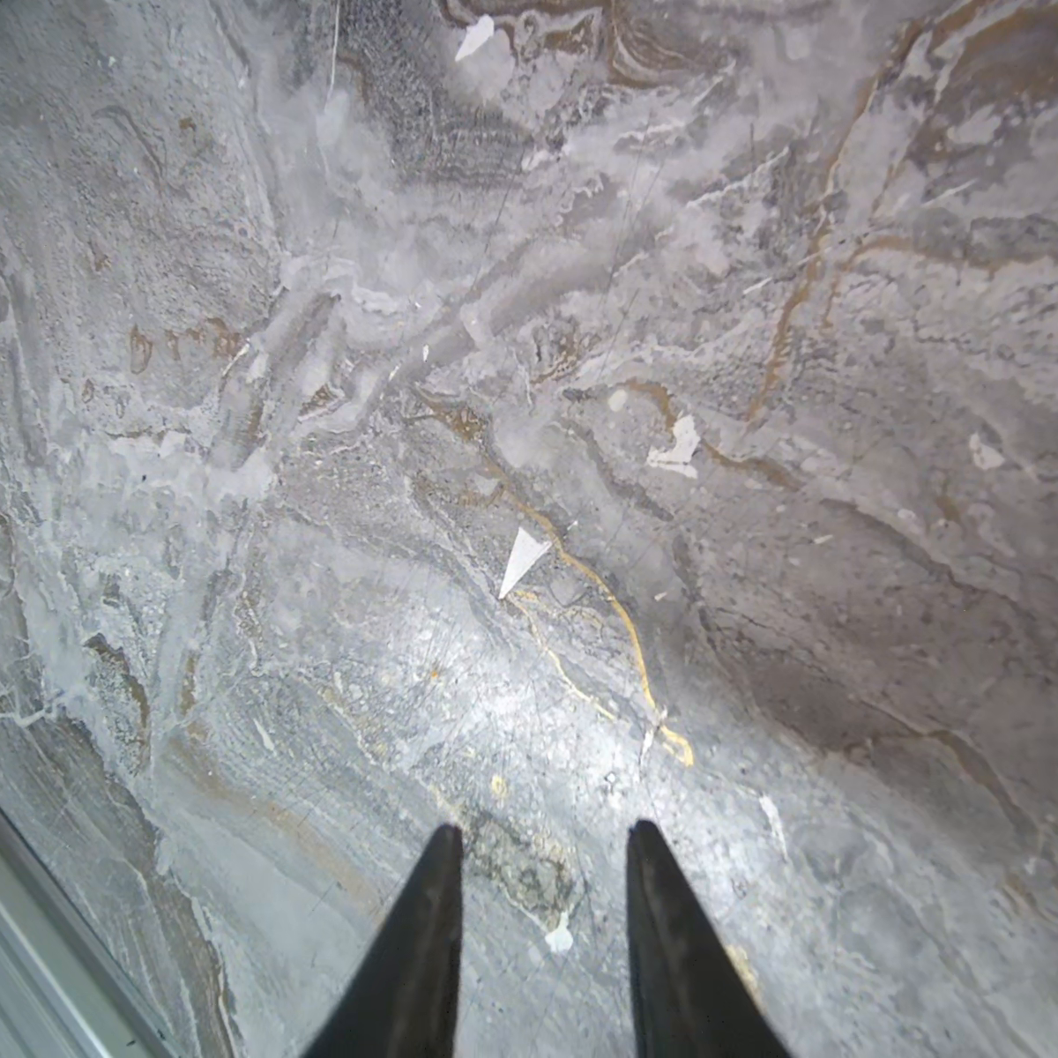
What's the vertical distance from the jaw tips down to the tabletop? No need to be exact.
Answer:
0.06 m.
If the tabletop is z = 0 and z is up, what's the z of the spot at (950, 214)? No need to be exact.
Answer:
0.00 m.
